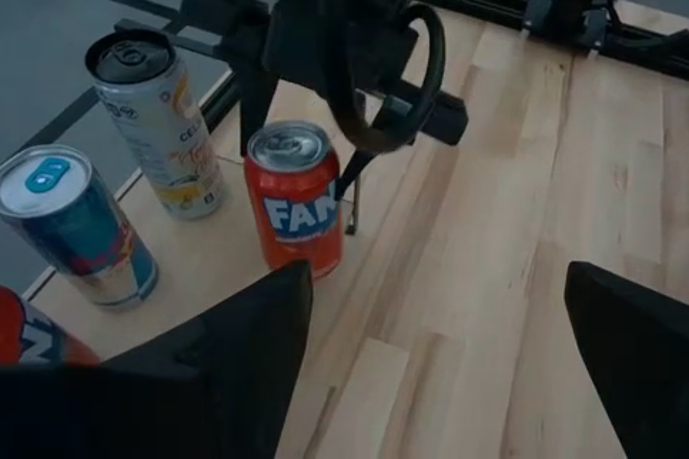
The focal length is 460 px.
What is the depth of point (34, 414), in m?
0.034
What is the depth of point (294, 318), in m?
0.087
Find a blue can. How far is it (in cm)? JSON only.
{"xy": [73, 224], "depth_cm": 26.6}
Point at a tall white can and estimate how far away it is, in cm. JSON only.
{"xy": [157, 126], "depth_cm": 31.4}
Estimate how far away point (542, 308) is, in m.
0.451
